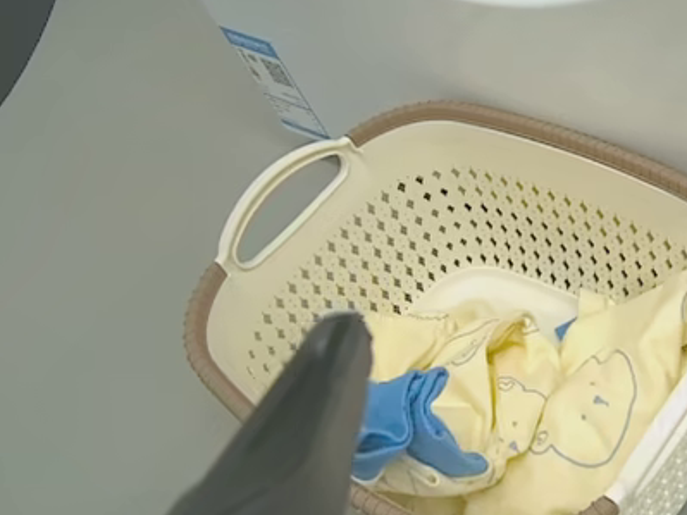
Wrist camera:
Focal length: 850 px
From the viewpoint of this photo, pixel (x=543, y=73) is 46 centimeters away.
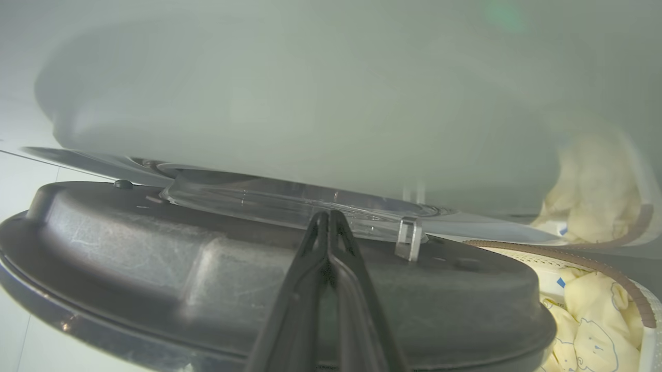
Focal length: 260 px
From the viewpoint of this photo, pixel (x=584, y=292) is 32 centimeters away.
